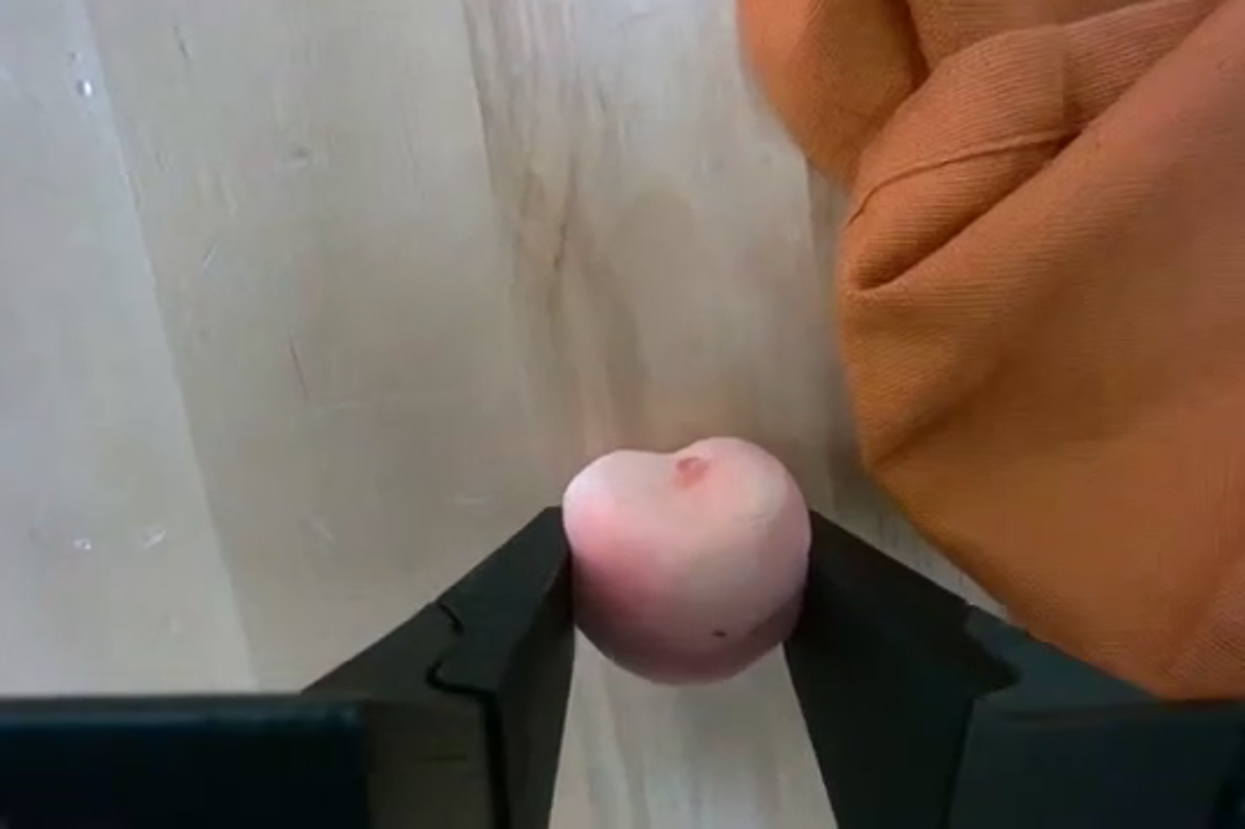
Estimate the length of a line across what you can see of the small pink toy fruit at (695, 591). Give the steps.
True size ~ 2.8 cm
Opposite edges: (677, 451), (707, 683)
Size in pixels = sqrt((707 - 677)**2 + (683 - 451)**2) = 234 px
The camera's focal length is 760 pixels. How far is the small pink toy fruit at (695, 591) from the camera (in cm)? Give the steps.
Depth = focal length * true size / size in pixels = 760 * 2.8 / 234 = 9.1 cm
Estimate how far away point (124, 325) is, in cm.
10.3
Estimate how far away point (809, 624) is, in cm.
9.0
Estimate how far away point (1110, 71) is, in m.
0.09
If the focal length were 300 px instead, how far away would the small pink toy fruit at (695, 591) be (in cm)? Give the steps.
Depth = focal length * true size / size in pixels = 300 * 2.8 / 234 = 3.6 cm
